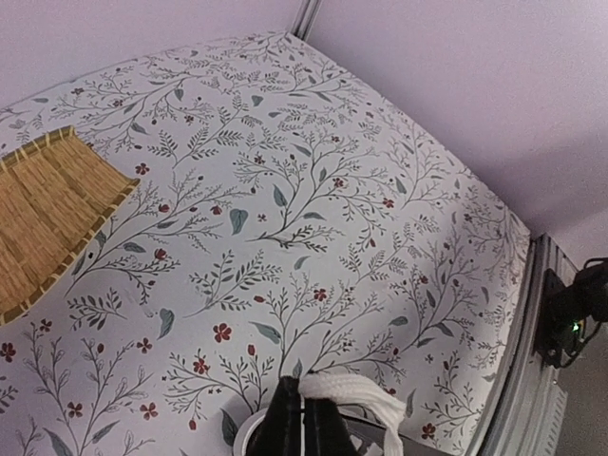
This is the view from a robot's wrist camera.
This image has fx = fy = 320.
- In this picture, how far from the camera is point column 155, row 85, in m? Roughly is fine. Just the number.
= 0.41
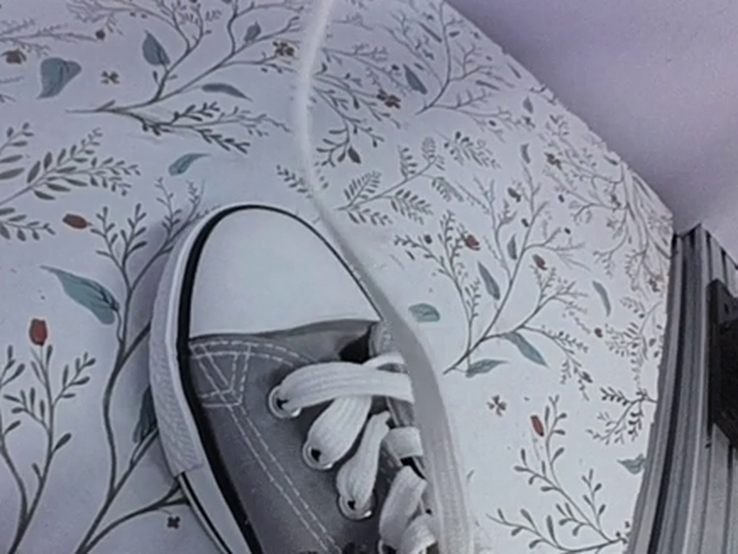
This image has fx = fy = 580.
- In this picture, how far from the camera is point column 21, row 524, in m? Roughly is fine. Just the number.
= 0.13
